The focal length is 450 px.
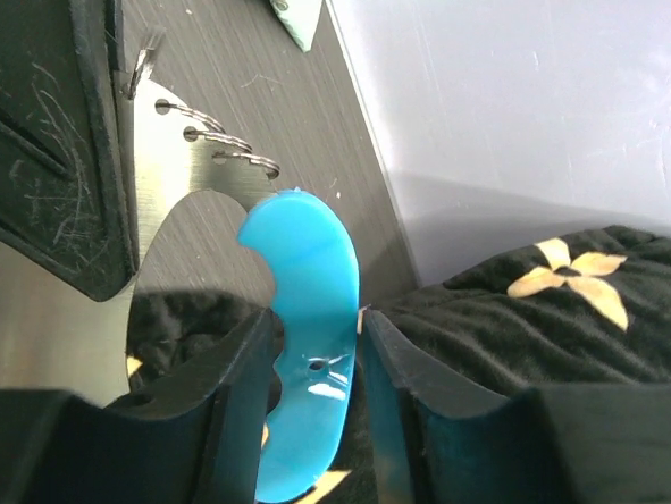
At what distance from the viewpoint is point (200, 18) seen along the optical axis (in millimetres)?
418

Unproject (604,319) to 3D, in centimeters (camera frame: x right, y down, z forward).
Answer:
(24.8, 6.2, 41.3)

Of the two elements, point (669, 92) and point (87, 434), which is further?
point (669, 92)

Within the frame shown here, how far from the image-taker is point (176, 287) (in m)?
0.396

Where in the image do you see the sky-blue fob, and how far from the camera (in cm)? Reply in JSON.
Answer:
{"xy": [304, 316], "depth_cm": 13.9}

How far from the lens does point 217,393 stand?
0.259 feet

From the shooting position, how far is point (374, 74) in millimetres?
610

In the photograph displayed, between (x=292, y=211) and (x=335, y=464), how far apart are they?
0.874ft

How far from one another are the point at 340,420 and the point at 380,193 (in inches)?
20.53

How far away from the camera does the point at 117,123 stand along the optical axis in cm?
12.0

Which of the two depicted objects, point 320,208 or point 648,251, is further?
point 648,251

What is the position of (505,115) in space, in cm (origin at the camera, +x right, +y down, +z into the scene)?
(20.7, -16.7, 55.1)

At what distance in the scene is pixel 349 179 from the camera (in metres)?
0.592

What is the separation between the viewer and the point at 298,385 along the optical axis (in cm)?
14.7

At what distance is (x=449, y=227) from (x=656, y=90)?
0.297 m

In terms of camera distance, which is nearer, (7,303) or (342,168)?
(7,303)

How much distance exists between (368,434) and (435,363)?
0.897 feet

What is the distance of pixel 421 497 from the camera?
0.224 feet
